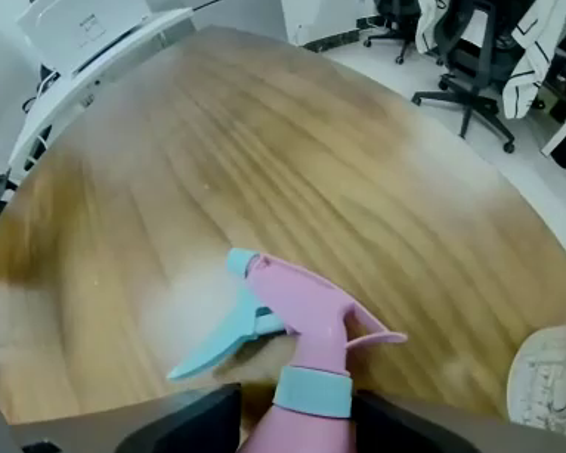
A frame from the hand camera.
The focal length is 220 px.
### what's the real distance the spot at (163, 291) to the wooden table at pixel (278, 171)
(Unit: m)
0.104

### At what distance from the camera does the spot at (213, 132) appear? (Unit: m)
0.184

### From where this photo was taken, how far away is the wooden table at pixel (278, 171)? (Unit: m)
0.148

